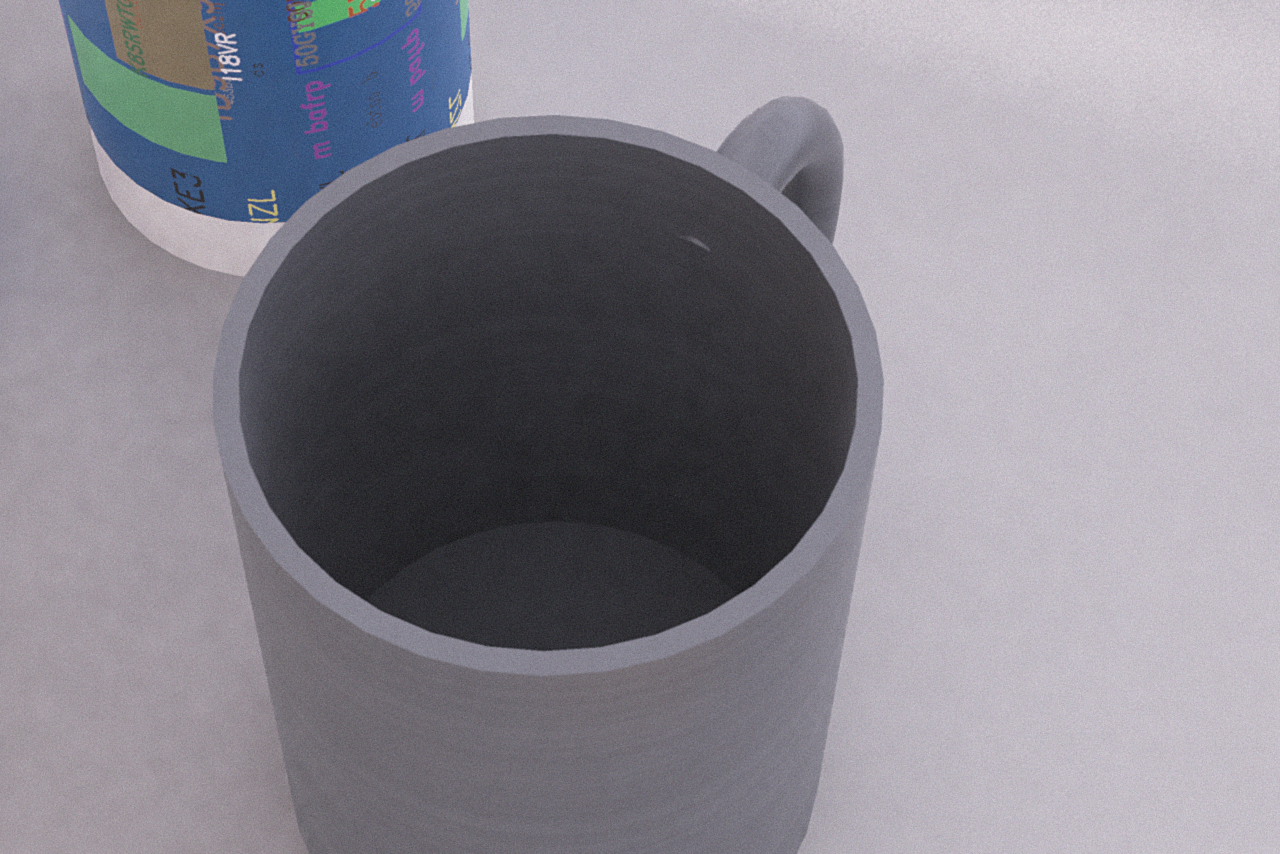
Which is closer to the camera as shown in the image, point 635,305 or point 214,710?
point 635,305

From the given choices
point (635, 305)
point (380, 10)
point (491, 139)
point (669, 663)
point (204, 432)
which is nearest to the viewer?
point (669, 663)

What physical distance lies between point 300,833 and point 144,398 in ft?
0.26

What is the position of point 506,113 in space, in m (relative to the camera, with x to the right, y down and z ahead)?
(-0.023, -0.053, 0.458)

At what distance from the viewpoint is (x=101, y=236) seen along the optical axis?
443mm

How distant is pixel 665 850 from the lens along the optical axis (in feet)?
1.11

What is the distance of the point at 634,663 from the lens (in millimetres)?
293

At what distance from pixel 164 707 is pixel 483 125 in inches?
4.47

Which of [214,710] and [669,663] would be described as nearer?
[669,663]

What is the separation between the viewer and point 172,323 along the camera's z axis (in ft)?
1.42

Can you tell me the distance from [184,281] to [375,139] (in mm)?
44

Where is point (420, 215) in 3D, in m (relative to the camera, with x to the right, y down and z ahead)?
(-0.028, -0.027, 0.339)

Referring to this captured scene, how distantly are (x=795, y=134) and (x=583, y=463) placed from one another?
0.07m

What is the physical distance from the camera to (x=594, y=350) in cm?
37.1

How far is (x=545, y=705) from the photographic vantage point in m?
0.30

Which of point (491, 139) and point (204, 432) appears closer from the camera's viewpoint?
point (491, 139)

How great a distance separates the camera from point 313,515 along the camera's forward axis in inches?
14.44

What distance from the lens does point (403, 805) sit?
330 millimetres

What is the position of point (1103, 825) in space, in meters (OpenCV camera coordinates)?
(0.067, 0.057, 0.390)

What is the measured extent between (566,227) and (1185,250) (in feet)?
0.46

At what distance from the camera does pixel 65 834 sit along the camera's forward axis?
0.39m

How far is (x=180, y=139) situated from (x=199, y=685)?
0.08 metres

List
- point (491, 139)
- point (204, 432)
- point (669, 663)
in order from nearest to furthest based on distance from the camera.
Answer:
point (669, 663) < point (491, 139) < point (204, 432)
